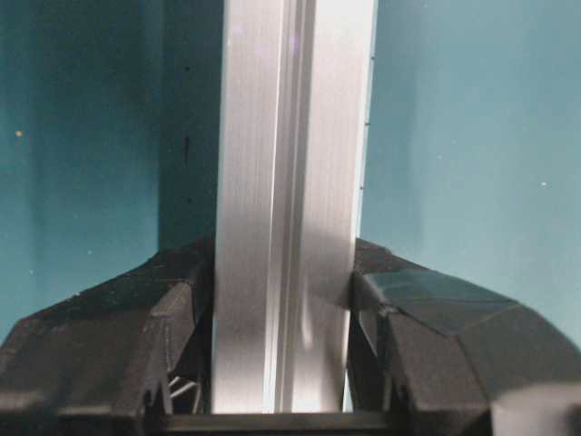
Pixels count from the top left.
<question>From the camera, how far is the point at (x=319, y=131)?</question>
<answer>4.7 in, roughly.</answer>
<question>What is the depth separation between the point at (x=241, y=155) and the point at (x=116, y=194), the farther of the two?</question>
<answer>About 2.4 in further away.</answer>
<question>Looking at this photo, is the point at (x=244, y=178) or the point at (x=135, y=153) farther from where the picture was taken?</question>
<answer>The point at (x=135, y=153), by depth.</answer>
